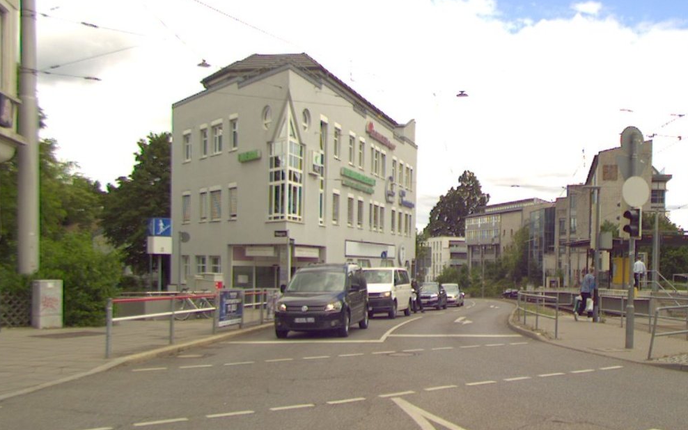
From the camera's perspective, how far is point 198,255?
38.9 metres

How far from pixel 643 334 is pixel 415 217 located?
121 feet

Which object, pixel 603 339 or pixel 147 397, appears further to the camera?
pixel 603 339

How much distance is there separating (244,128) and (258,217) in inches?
171

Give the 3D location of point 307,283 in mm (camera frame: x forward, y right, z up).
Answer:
(19647, -985, -1858)

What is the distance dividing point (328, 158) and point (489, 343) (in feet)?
72.2

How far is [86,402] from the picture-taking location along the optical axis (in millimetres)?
8146

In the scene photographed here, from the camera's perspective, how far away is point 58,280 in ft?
62.2

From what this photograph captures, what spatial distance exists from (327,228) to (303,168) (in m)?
3.82

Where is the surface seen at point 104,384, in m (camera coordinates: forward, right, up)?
(9.47, -3.07, -2.14)

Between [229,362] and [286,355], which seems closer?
[229,362]

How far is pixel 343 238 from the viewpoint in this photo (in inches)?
1462

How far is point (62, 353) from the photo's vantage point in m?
12.9

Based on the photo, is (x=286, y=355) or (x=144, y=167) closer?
(x=286, y=355)

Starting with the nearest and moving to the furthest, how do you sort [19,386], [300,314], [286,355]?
[19,386] < [286,355] < [300,314]

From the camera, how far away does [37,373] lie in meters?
10.4

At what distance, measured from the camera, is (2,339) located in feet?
51.8

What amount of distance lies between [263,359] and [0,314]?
30.6 feet

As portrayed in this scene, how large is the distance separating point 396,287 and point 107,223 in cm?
2925

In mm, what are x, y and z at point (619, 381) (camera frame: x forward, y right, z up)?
(8809, 3710, -2160)

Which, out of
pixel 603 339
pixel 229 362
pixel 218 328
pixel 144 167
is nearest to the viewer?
pixel 229 362

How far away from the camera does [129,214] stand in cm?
4886

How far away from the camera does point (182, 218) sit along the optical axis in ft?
133
